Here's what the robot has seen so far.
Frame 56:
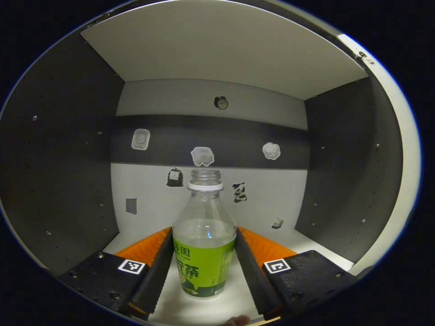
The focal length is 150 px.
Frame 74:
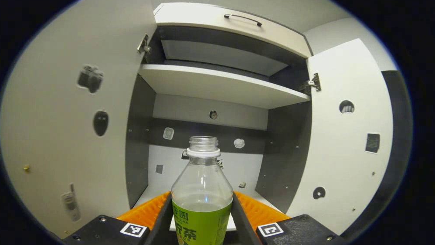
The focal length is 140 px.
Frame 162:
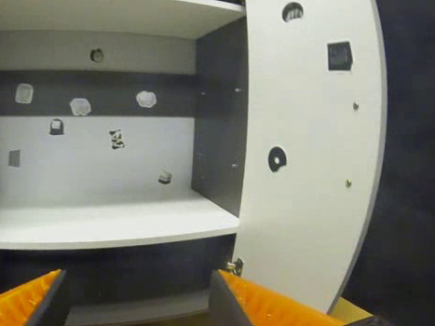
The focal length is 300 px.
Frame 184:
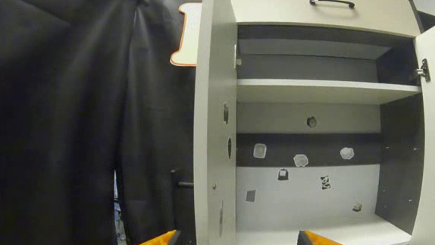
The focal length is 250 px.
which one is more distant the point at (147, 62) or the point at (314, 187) point at (147, 62)
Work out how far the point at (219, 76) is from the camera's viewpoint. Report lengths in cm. 30.5
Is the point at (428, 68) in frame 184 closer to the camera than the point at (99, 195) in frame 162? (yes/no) yes
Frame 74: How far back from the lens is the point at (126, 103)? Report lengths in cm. 21.5
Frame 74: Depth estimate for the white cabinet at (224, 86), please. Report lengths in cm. 37.8
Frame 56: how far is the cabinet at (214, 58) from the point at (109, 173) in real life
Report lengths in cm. 33.1
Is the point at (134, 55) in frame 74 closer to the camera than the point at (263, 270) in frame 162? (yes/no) yes
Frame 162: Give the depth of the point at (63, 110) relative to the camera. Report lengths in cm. 57.6
